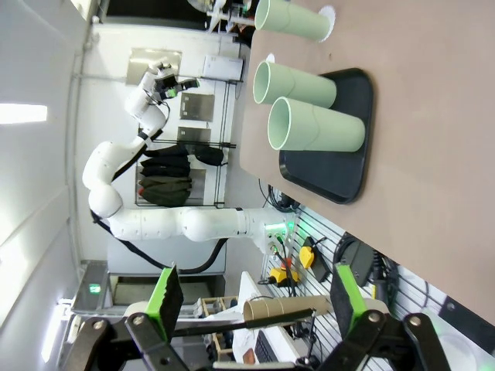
The Euclidean distance from the tray @ (330, 174) to the cup @ (299, 125) measures eight inches.
The breadth of the cup @ (299, 125) is about three inches.
Measured from the camera, the tray is twenty-three inches away.
The estimated depth of the cup @ (299, 125) from the camera is sixteen inches.
